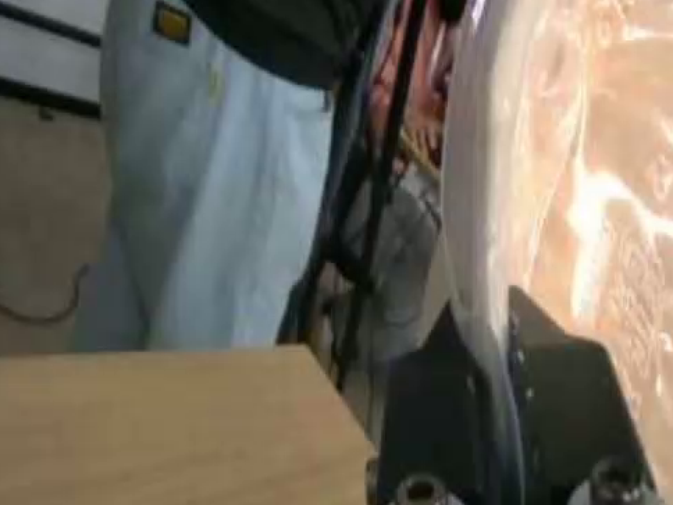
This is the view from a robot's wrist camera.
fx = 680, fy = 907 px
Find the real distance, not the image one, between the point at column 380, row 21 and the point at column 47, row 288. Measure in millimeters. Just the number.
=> 1340
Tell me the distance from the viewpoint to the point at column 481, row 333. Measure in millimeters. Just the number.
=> 121
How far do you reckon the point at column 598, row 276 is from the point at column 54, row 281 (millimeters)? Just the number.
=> 2029
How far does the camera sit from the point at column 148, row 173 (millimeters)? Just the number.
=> 901
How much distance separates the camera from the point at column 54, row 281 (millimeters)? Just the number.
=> 2018
